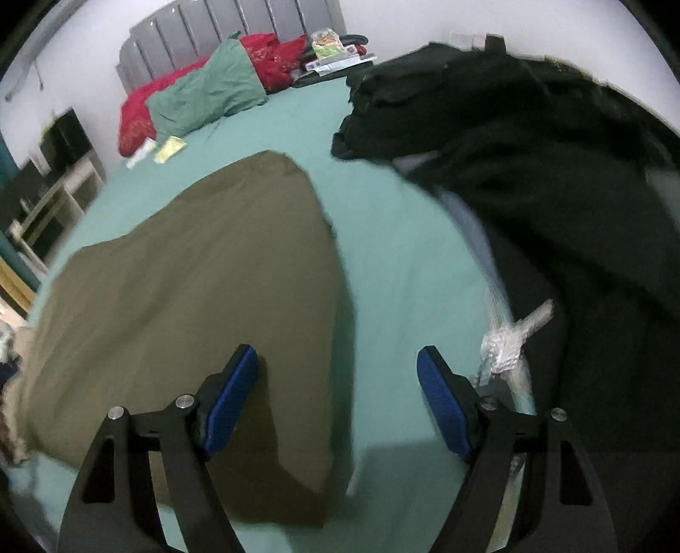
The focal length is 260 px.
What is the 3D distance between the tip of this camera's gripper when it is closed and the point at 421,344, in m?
0.07

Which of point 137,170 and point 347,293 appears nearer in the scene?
point 347,293

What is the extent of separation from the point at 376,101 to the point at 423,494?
41.0cm

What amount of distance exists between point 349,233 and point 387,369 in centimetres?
13.9

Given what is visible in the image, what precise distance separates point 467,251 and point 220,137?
28.67 inches

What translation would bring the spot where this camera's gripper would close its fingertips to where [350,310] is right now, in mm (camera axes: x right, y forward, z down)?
(9, 76, -14)

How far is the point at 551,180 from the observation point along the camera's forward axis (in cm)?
13.7

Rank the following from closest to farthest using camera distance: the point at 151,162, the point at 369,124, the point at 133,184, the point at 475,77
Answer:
the point at 475,77
the point at 369,124
the point at 133,184
the point at 151,162

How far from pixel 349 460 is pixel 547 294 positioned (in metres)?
0.17

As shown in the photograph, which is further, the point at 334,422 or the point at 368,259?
the point at 368,259

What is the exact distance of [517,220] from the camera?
0.526 ft

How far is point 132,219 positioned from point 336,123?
0.50 m

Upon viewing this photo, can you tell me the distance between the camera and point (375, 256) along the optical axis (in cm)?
23.2

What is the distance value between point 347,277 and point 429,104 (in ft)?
0.67

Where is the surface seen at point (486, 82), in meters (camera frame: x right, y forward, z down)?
(0.140, 0.162, -0.189)

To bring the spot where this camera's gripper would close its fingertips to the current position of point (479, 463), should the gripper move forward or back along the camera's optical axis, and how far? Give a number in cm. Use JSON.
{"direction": "back", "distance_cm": 8.2}

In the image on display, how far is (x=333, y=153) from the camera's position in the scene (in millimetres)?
362

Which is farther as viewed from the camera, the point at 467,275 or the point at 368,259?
the point at 368,259

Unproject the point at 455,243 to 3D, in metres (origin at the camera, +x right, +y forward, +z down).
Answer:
(0.106, 0.220, -0.035)

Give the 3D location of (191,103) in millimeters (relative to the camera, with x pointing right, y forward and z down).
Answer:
(-602, 762, -735)

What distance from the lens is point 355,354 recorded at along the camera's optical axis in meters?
0.18

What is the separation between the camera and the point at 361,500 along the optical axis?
12.0 cm

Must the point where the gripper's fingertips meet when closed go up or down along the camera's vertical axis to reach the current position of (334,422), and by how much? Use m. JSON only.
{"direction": "down", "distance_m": 0.055}

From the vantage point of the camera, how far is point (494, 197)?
0.18 metres

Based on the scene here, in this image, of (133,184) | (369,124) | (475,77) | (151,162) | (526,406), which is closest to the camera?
(526,406)

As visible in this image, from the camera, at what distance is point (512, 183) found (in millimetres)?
163

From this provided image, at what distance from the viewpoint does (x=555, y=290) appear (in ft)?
0.44
